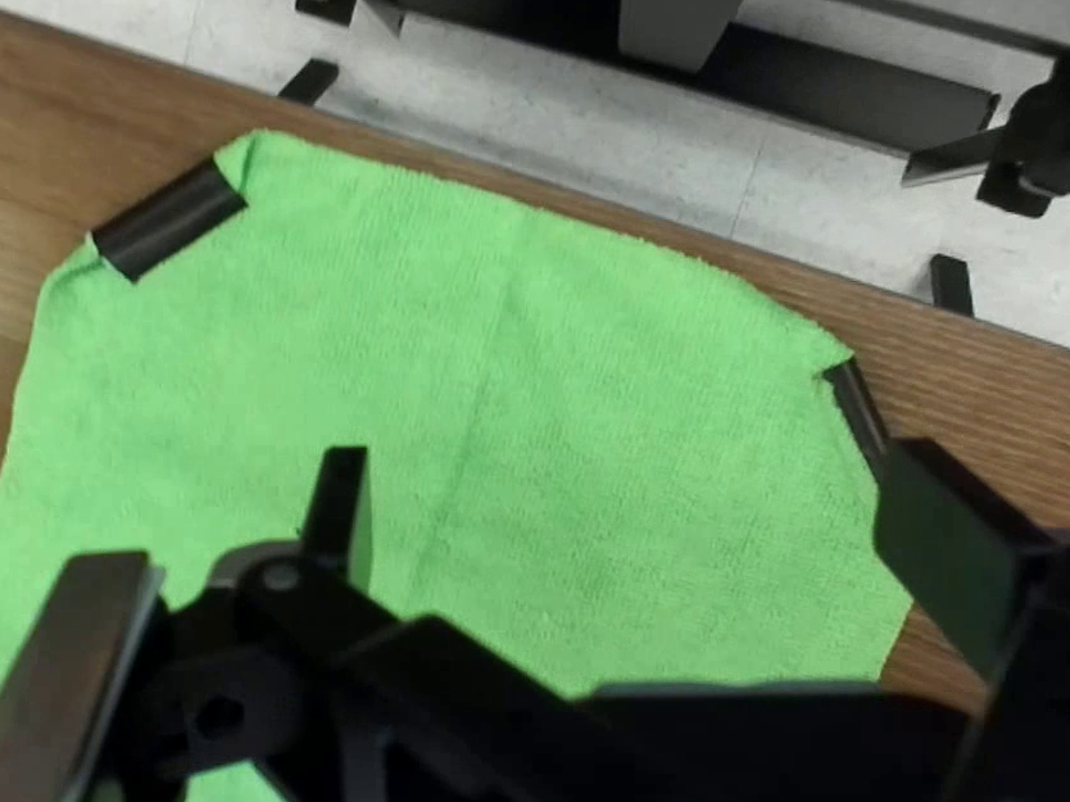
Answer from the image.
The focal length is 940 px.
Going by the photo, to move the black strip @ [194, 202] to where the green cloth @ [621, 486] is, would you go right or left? right
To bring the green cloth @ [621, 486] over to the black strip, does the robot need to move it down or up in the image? up
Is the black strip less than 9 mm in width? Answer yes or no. no
